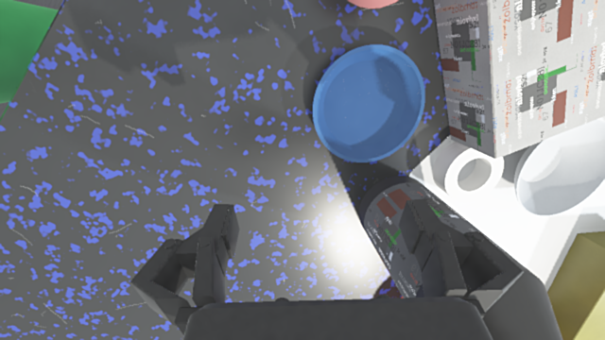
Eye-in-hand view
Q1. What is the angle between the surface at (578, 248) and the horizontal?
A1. 90°

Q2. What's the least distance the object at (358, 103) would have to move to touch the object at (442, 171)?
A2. 43 millimeters

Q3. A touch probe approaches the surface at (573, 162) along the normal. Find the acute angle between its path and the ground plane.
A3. 51°

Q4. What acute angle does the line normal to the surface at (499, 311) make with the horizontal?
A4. 33°

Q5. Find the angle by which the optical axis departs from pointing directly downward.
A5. 25°

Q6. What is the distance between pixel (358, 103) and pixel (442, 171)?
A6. 96 millimeters

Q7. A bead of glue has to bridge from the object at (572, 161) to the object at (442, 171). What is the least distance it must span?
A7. 11 millimeters

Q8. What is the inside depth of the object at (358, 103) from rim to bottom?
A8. 11 millimeters

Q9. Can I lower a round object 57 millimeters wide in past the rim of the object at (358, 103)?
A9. yep

